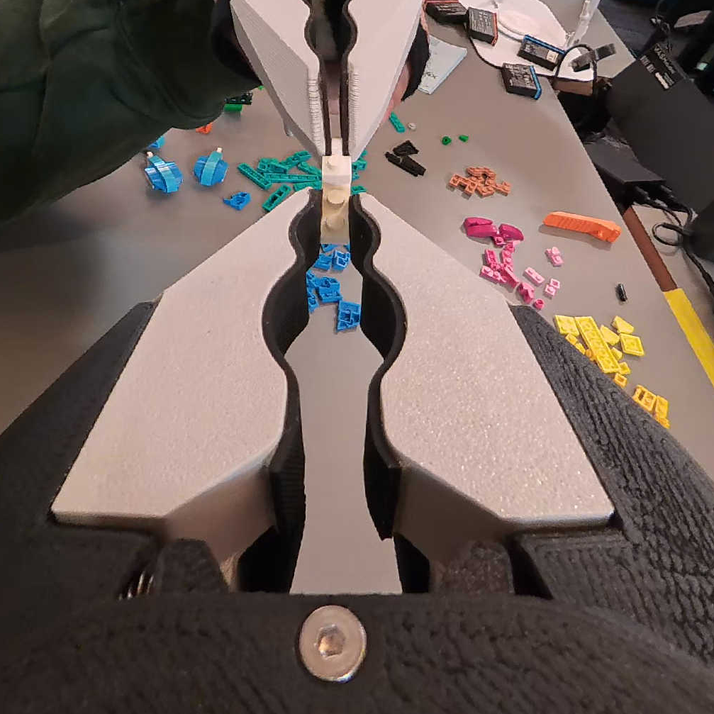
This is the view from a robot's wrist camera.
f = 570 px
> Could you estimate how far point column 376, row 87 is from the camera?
about 151 millimetres
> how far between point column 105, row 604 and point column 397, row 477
about 34 millimetres
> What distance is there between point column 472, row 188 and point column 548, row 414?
about 469 millimetres
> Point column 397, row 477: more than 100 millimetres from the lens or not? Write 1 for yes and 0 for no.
0
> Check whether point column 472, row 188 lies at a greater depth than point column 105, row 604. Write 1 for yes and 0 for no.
1
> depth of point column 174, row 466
about 73 millimetres
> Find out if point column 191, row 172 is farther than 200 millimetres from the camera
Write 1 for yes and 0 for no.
1
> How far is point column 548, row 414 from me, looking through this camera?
about 80 millimetres
